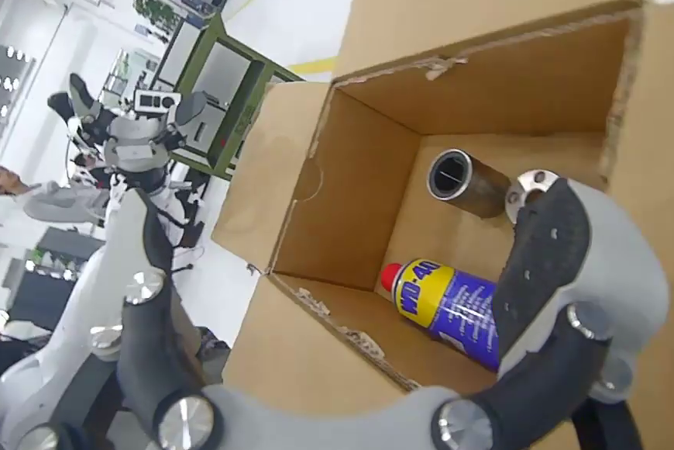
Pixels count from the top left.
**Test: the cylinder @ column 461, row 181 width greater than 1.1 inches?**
yes

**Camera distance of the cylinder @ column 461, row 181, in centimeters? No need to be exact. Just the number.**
36

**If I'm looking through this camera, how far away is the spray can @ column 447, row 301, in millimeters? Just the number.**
314

